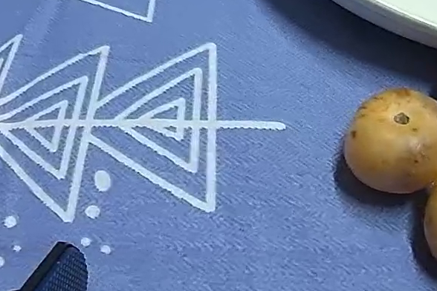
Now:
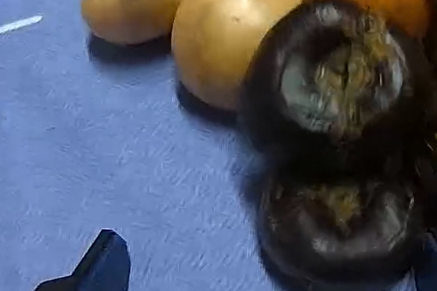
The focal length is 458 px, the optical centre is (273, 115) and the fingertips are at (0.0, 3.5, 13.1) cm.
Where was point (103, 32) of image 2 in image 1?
[363, 175]
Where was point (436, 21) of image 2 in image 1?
out of view
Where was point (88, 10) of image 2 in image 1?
[357, 153]
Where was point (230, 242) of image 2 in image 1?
out of view
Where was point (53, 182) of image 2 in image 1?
out of view
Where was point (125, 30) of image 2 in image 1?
[387, 182]
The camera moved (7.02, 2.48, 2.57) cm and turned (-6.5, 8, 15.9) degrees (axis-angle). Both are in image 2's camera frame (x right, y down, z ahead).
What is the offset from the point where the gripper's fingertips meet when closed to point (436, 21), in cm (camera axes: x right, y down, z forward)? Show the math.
In image 1: out of view, so can't triangulate
Estimated depth ≈ 14.0 cm
Right of the camera ≈ 5.3 cm
Down from the camera ≈ -3.1 cm
Offset = (right, down, depth) - fingertips = (5.3, -3.1, 14.0) - (0.0, 3.5, 13.1) = (5.3, -6.6, 0.9) cm
Is that point where the fingertips would close? no
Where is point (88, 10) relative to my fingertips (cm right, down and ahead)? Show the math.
In image 1: (357, 153)
Lens distortion: too large to triangulate
Estimated depth ≈ 14.1 cm
Right of the camera ≈ -6.2 cm
Down from the camera ≈ -3.5 cm
Offset = (right, down, depth) - fingertips = (-6.2, -3.5, 14.1) - (0.0, 3.5, 13.1) = (-6.2, -7.0, 1.0) cm
Is that point where the fingertips would close? no
